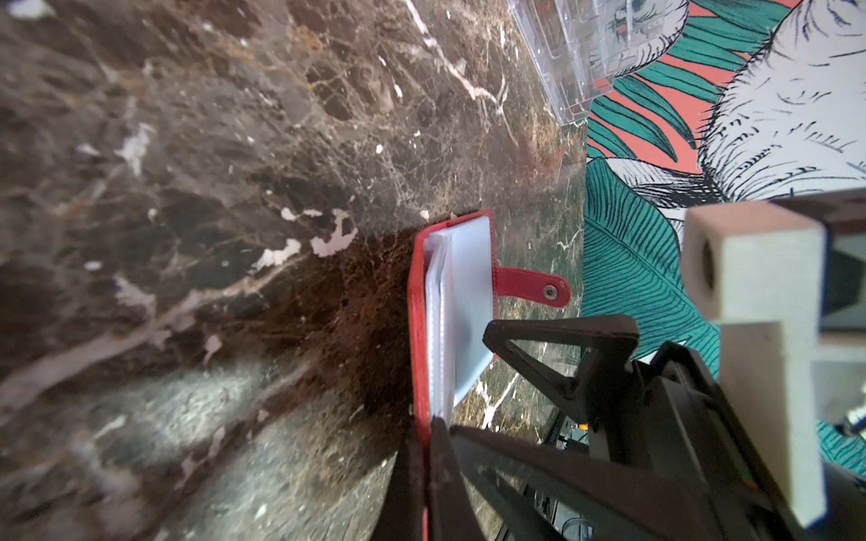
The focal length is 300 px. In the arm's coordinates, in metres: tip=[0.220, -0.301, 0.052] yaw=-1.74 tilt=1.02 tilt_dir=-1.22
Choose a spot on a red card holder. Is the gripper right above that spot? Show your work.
Red card holder: pixel (515, 282)
Going straight down, the gripper lands at: (338, 401)
Gap right in the image ~ 0.133 m
Gap up in the image ~ 0.034 m
Image right, in the arm's axes = (cos(yaw), sin(yaw)) = (cos(-1.74), sin(-1.74)) = (-0.168, -0.986)
Image up, in the arm's axes = (-sin(yaw), cos(yaw)) = (0.986, -0.168)
Move = gap right * image right + gap up * image up = 0.133 * (-0.168, -0.986) + 0.034 * (0.986, -0.168) = (0.011, -0.137) m
New position = tip + move = (0.220, -0.301) + (0.011, -0.137) = (0.231, -0.438) m
Distance to move = sqrt(0.011**2 + (-0.137)**2) = 0.137 m
Lined up (within 0.02 m)? 0.137 >= 0.02, so no
